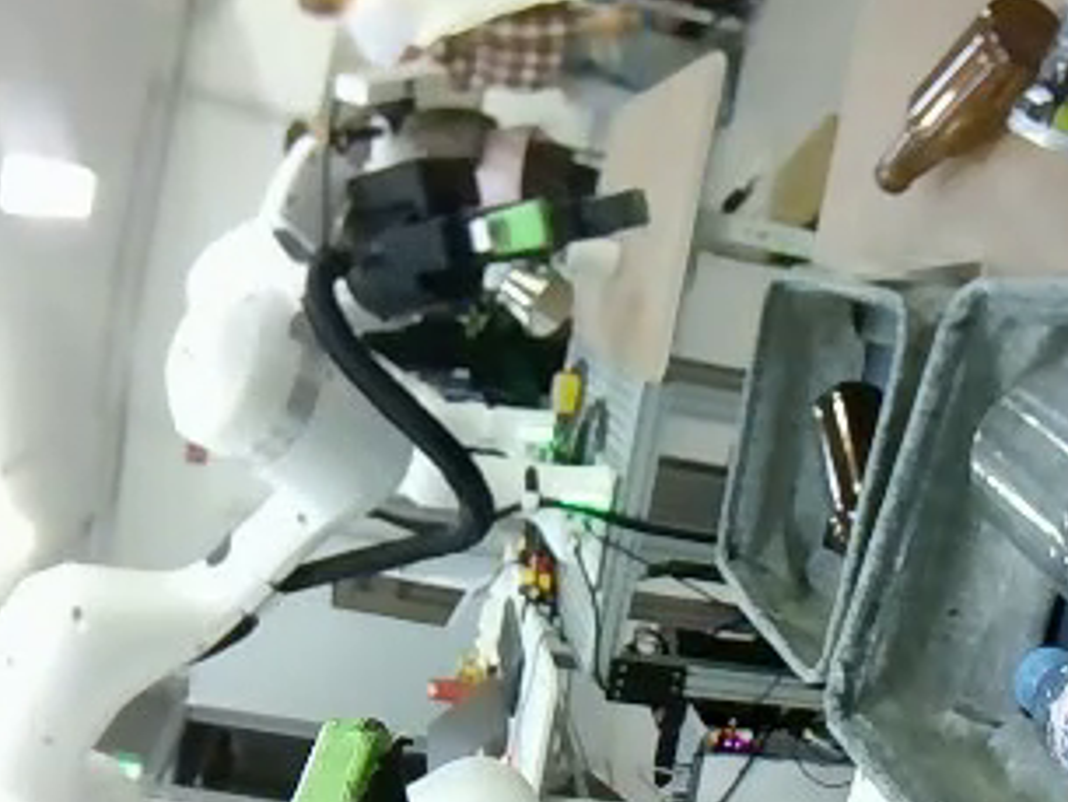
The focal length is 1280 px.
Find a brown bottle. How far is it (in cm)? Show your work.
Pixel: (968, 92)
Endpoints: (930, 70), (1003, 125)
Size in the image = sqrt((1003 - 930)**2 + (125 - 70)**2) = 91 px
Physical size ~ 5.5 cm
Distance from the camera = focal length * physical size / size in the image = 1280 * 5.5 / 91 = 77.4 cm
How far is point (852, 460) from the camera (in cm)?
81.9
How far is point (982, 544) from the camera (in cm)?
61.8
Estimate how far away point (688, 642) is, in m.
2.343
